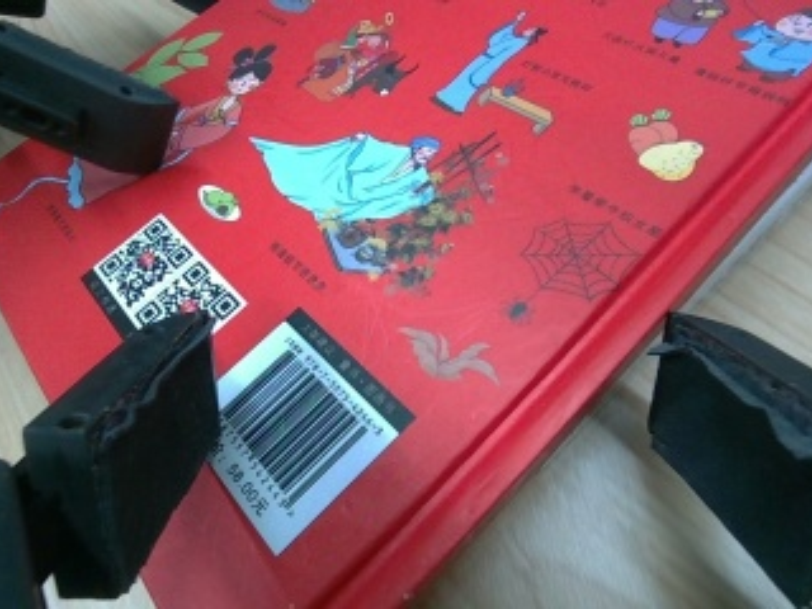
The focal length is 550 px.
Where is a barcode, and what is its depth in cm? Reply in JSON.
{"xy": [300, 422], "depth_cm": 9.2}
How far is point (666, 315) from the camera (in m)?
0.091
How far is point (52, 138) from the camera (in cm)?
13.6
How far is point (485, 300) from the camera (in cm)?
9.5
